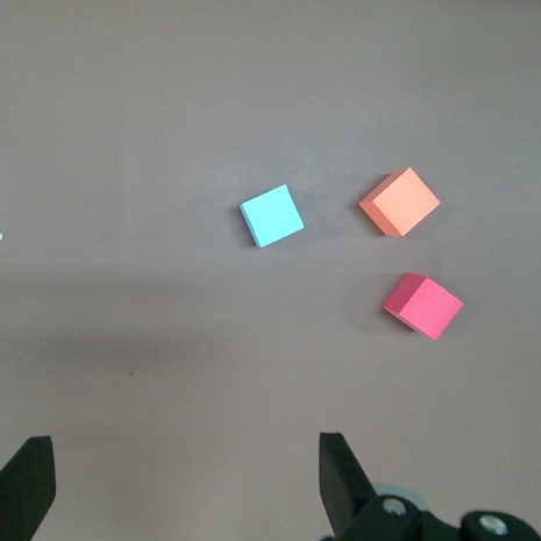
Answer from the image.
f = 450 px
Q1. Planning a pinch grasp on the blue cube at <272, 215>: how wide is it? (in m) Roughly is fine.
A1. 0.06

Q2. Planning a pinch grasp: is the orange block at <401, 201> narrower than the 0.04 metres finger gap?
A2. no

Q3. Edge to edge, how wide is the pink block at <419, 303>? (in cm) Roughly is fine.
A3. 8

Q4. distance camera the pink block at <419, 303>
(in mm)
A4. 572

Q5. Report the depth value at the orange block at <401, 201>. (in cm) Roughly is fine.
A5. 56

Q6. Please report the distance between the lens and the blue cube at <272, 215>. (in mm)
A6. 559

